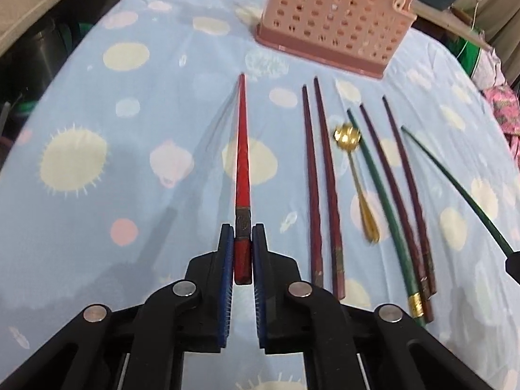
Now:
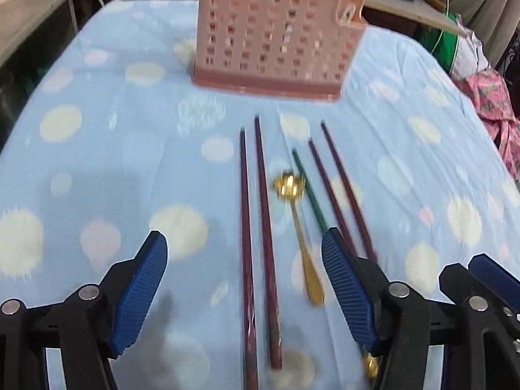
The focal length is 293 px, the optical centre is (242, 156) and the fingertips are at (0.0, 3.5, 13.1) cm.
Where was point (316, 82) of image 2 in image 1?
[366, 59]
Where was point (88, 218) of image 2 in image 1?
[157, 141]
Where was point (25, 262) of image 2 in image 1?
[81, 179]
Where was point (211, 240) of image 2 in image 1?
[280, 172]
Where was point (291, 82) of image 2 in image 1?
[345, 54]
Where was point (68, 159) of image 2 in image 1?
[134, 88]
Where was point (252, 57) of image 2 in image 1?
[316, 26]
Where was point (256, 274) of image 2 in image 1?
[322, 209]
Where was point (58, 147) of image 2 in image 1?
[123, 76]
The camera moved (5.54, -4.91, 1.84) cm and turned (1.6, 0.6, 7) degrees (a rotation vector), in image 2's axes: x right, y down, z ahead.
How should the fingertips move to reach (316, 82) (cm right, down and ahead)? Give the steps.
Same point in image 1: (366, 59)
Lens distortion: too large to triangulate
Depth ≈ 33.1 cm
Right of the camera ≈ 8.8 cm
Down from the camera ≈ -8.6 cm
Offset = (right, down, depth) - fingertips = (8.8, -8.6, 33.1) - (0.0, 3.5, 13.1) = (8.8, -12.1, 20.0) cm
Would the fingertips close on that exact spot? no
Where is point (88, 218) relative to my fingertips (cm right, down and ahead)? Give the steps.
Same point in image 1: (157, 141)
Lens distortion: too large to triangulate
Depth ≈ 21.5 cm
Right of the camera ≈ -12.8 cm
Down from the camera ≈ 5.2 cm
Offset = (right, down, depth) - fingertips = (-12.8, 5.2, 21.5) - (0.0, 3.5, 13.1) = (-12.8, 1.7, 8.4) cm
Would the fingertips close on that exact spot? no
